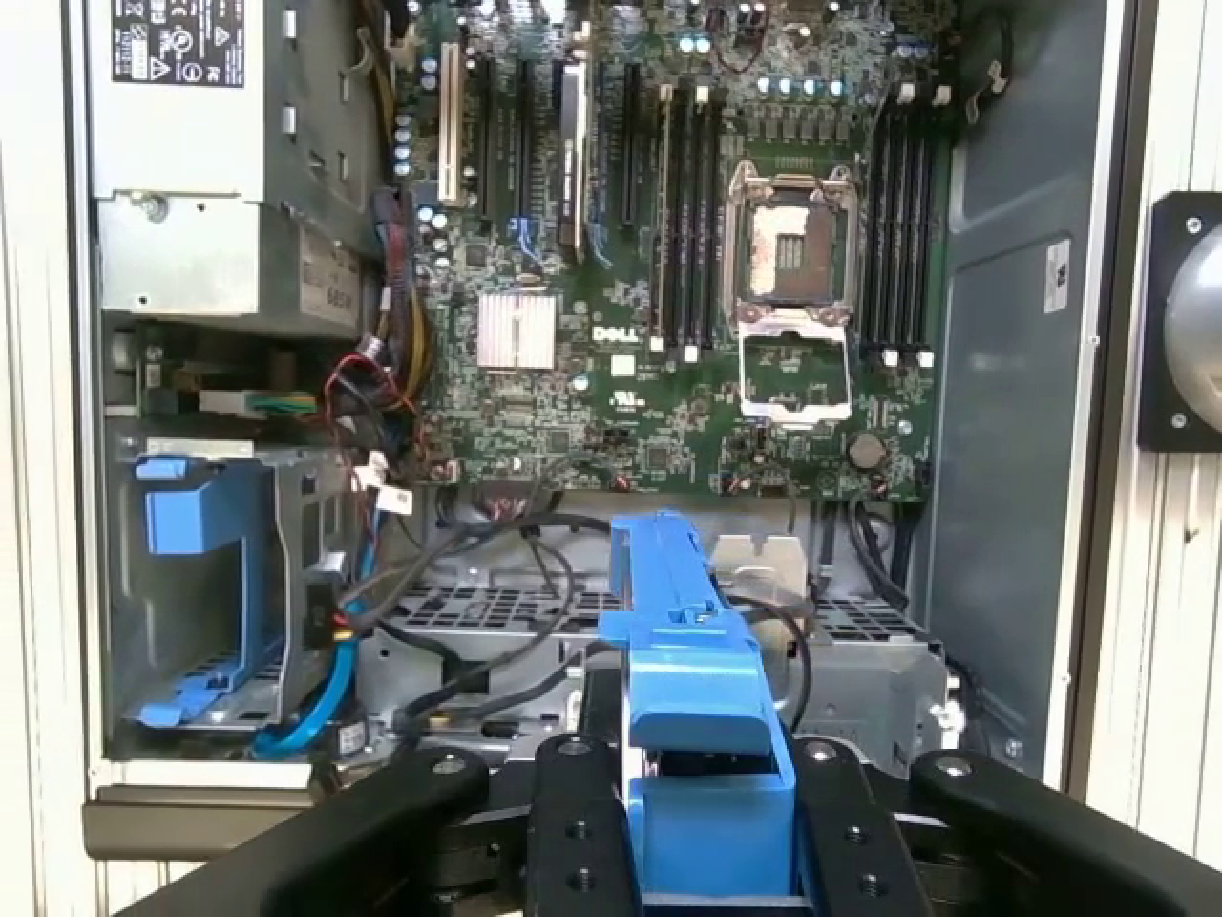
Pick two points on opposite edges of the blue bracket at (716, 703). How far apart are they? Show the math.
Physical size: about 2.0 cm
Edge pixels: (628, 717), (769, 696)
Apparent size = sqrt((769 - 628)^2 + (717 - 696)^2) = 143 px
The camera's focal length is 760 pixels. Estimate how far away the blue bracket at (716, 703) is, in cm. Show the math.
Distance = focal length * physical size / apparent size = 760 * 2.0 / 143 = 10.6 cm
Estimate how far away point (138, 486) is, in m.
0.331
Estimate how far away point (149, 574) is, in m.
0.347
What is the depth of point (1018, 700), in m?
0.345
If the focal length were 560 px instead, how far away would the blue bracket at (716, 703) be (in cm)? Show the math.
Distance = focal length * physical size / apparent size = 560 * 2.0 / 143 = 7.8 cm
